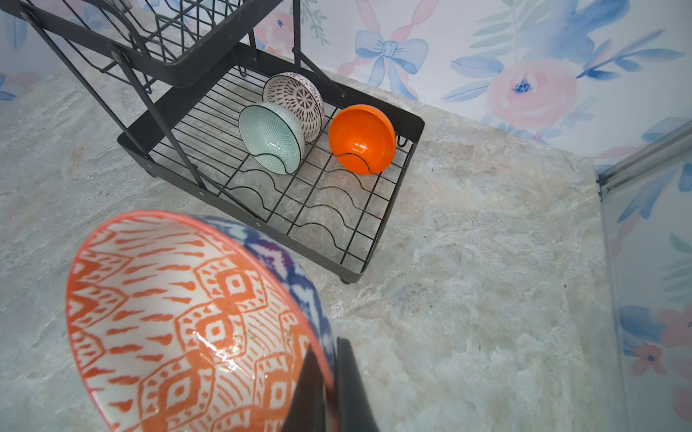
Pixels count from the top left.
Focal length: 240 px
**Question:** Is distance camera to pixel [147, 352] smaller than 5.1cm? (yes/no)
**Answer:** no

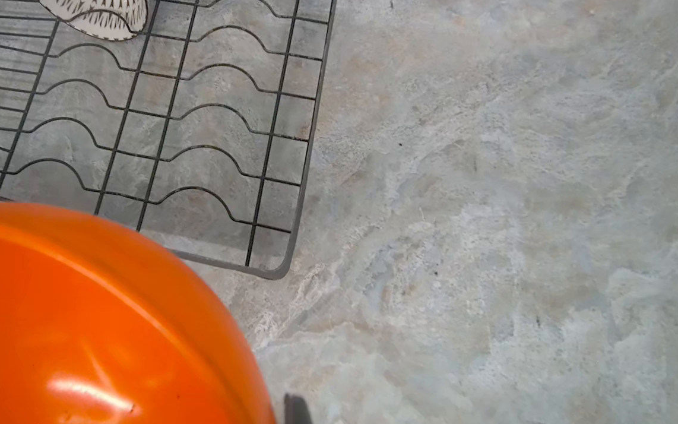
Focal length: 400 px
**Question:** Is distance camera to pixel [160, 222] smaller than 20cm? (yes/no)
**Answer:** no

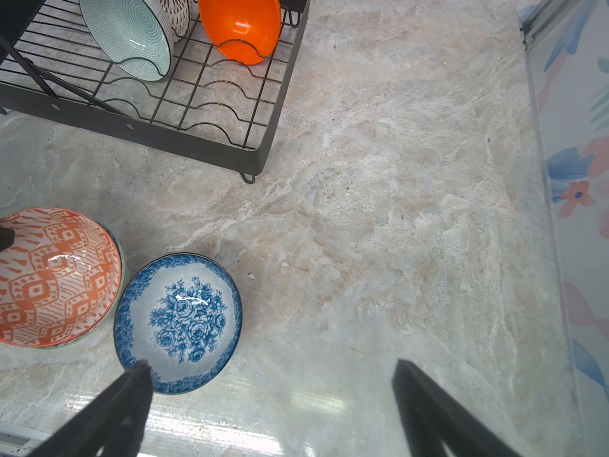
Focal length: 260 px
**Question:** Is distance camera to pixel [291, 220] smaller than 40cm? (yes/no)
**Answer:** yes

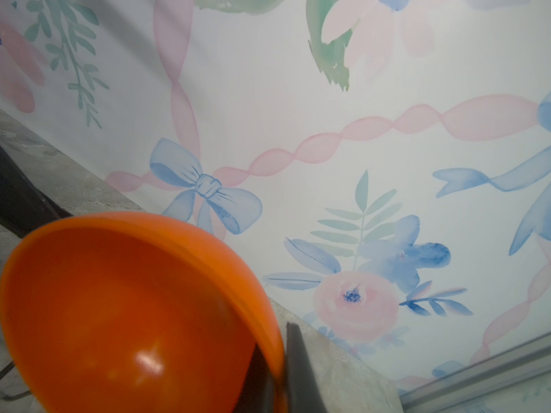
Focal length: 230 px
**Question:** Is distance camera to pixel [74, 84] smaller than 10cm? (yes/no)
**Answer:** no

